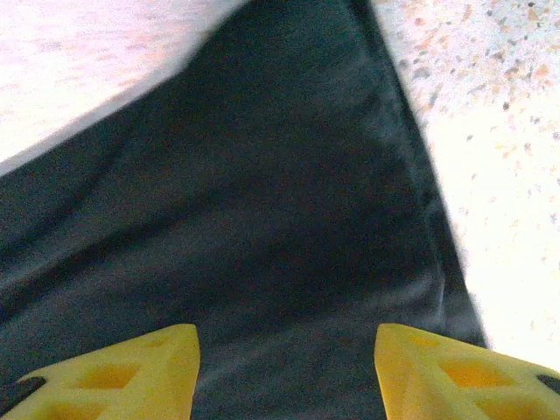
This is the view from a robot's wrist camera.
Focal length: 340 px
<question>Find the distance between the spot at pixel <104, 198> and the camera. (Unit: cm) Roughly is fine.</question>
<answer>~16 cm</answer>
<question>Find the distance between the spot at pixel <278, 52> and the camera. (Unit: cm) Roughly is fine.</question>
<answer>~13 cm</answer>
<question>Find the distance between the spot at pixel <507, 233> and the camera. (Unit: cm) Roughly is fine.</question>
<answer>~14 cm</answer>
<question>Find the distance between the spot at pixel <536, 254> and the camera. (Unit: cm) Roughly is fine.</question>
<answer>~14 cm</answer>
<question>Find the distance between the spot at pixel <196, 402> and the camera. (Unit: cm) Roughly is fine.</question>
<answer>~20 cm</answer>
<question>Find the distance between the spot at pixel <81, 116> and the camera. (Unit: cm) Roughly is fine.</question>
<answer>~15 cm</answer>
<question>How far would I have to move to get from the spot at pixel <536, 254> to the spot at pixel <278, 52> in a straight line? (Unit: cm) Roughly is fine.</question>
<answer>~13 cm</answer>
